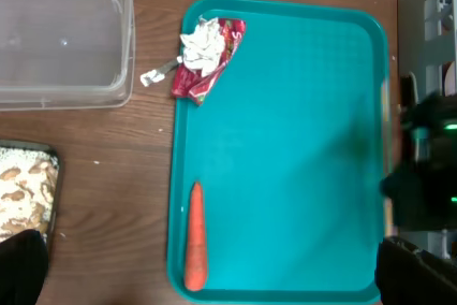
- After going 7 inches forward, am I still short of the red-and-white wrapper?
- Yep
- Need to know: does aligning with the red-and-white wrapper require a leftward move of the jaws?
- Yep
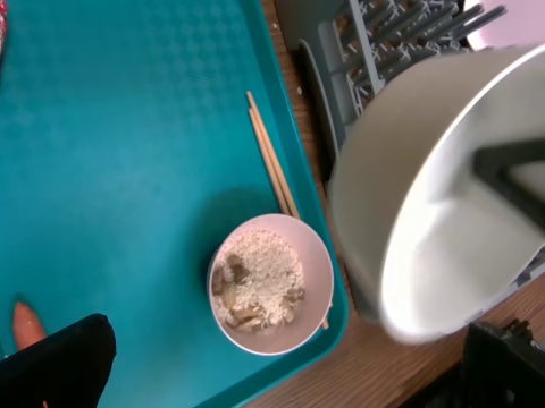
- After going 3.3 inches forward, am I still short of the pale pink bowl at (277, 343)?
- Yep
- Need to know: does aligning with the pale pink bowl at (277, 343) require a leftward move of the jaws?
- Yep
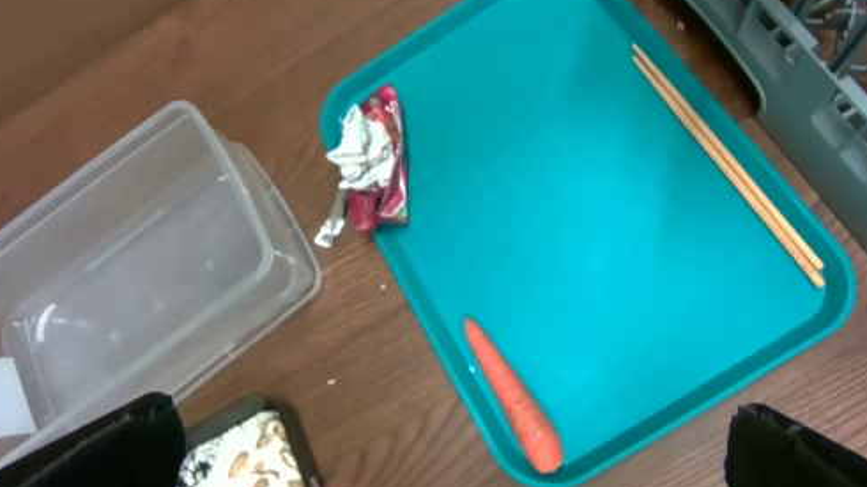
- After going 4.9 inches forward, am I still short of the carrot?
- Yep
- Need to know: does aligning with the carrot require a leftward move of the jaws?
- Nope
